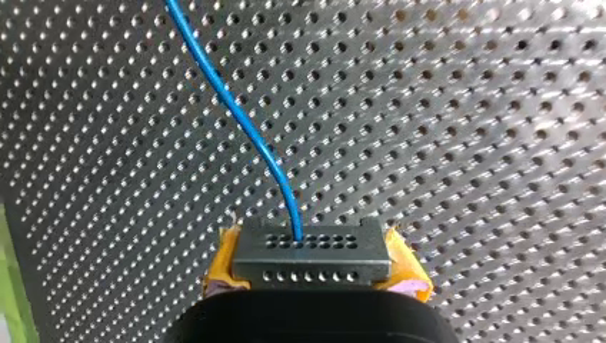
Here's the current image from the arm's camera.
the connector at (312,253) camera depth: 11 centimetres
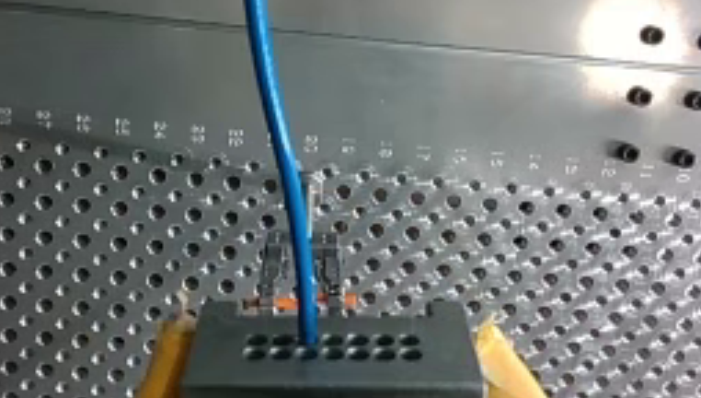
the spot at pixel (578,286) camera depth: 47 centimetres
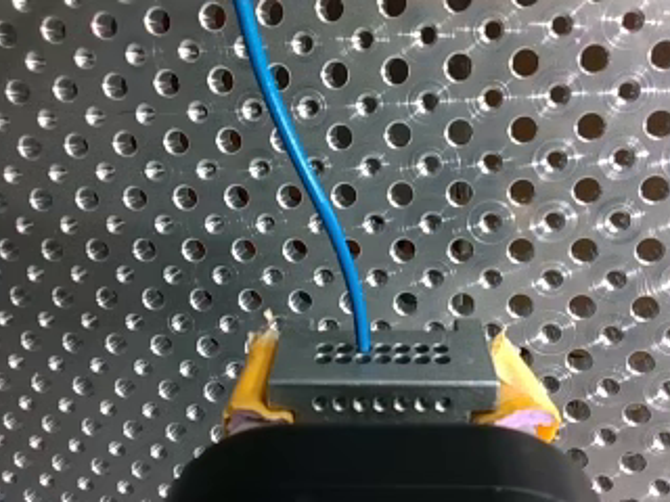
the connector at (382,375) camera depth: 11 centimetres
